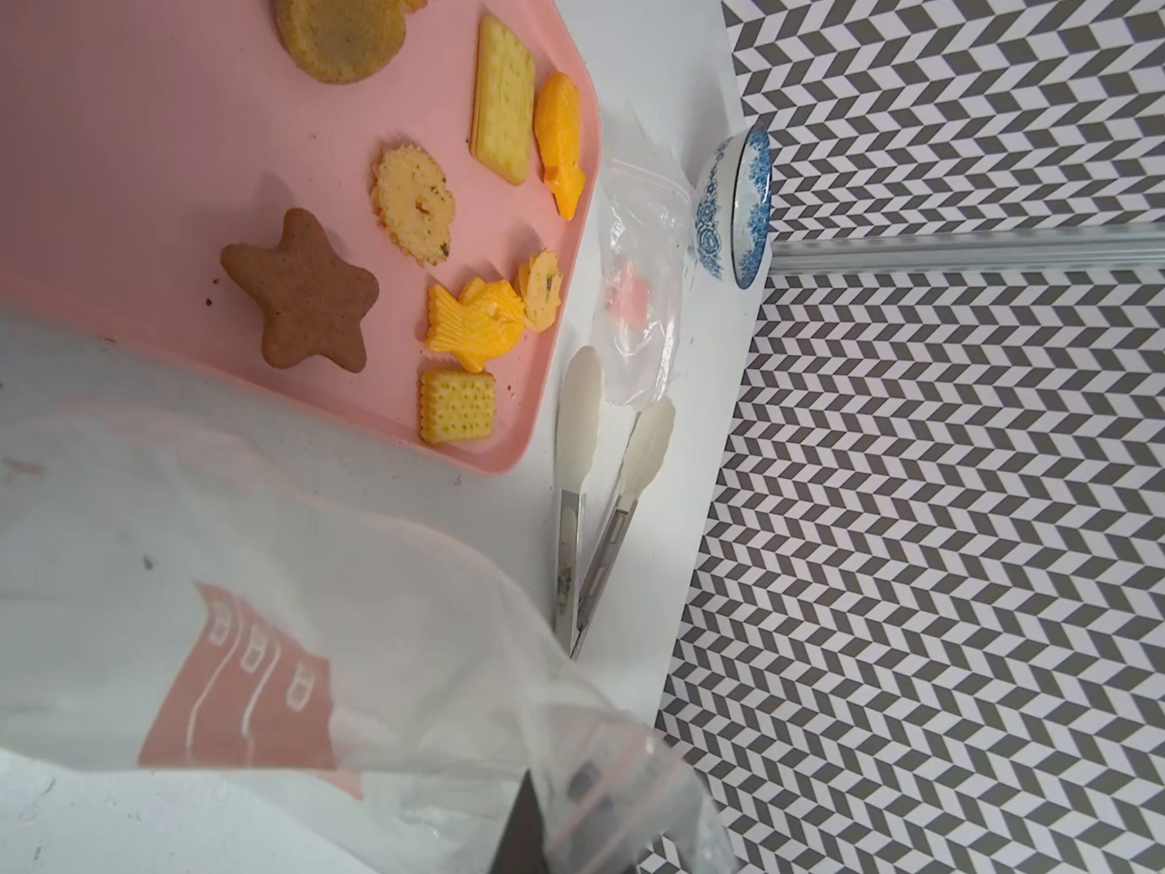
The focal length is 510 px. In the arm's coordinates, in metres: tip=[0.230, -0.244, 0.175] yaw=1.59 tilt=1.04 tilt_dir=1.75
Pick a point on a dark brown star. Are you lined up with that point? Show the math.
Dark brown star: pixel (304, 294)
Going straight down, the gripper lands at: (541, 782)
Offset right in the image ≈ 0.063 m, ignoring height (the point only appears left of the landing spot because of the viewpoint)
Offset up in the image ≈ 0.083 m
Image right, in the arm's axes = (cos(yaw), sin(yaw)) = (cos(1.59), sin(1.59)) = (-0.019, 1.000)
Image up, in the arm's axes = (-sin(yaw), cos(yaw)) = (-1.000, -0.019)
Move = offset right × image right + offset up × image up = 0.063 × (-0.019, 1.000) + 0.083 × (-1.000, -0.019) = (-0.084, 0.061) m
Target = tip + move = (0.230, -0.244) + (-0.084, 0.061) = (0.146, -0.183) m
Distance to move = √((-0.084)² + 0.061²) = 0.104 m
Lined up (within 0.02 m)? 0.104 ≥ 0.02, so no
